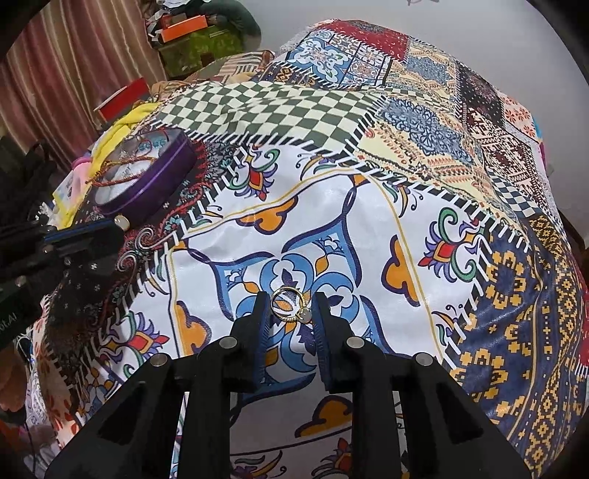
Say the depth of the surface at (269, 142). Measure in mm. 165 mm
Say the depth of the surface at (370, 144). Measure in mm. 154 mm
Say the depth of the surface at (251, 406). Measure in mm. 94 mm
Say the depth of the surface at (253, 132). Measure in mm. 174 mm
Say the depth of the surface at (379, 214). Measure in mm. 124 mm
Say the depth of the surface at (445, 263). Measure in mm. 115 mm
Could you estimate how far the surface at (149, 161) is from the camera? Measure in mm. 170 mm
